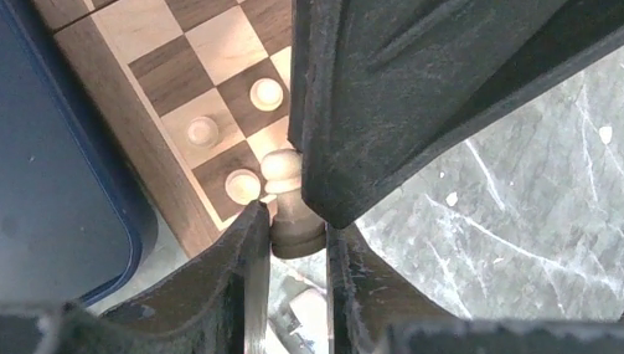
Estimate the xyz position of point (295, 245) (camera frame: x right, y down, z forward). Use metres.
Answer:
(-0.004, 0.017, 0.132)

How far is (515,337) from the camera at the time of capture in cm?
3.4

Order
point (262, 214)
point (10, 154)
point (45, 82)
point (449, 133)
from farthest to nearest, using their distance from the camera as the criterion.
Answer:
point (10, 154)
point (45, 82)
point (262, 214)
point (449, 133)

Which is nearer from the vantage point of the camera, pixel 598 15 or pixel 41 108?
pixel 598 15

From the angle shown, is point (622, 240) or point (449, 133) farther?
point (622, 240)

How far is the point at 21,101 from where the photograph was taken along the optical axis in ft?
0.89

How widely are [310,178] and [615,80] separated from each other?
28.8cm

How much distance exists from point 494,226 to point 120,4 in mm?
236

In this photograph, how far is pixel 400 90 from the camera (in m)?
0.10

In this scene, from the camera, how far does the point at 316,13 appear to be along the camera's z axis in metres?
0.10

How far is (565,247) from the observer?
1.054 feet

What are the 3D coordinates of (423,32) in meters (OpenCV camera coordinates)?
(0.020, -0.026, 0.096)

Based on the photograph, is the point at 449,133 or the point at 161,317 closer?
the point at 161,317

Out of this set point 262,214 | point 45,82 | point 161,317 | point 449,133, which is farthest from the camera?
point 45,82

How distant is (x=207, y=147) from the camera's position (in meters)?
0.26

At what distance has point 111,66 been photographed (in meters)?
0.26

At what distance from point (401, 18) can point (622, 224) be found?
0.970 feet

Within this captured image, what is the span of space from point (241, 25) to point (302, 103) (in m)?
0.16

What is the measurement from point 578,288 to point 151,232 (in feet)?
0.82

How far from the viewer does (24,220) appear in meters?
0.28

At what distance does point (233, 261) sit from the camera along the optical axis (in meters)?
0.10

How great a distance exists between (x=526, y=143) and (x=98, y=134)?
235 millimetres

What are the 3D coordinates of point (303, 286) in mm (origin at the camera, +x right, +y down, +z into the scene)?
(-5, 60, 300)
